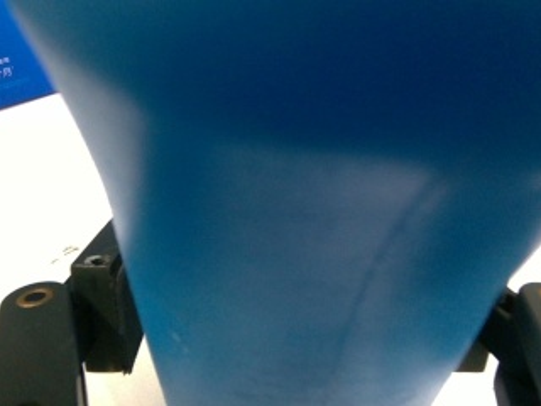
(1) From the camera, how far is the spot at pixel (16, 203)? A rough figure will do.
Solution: About 8 in from the camera.
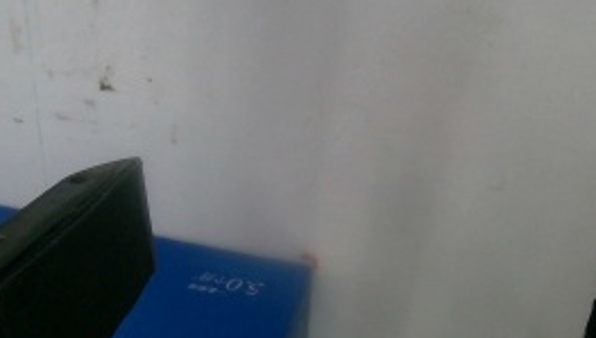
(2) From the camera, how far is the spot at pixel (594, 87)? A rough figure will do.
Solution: About 8 in from the camera.
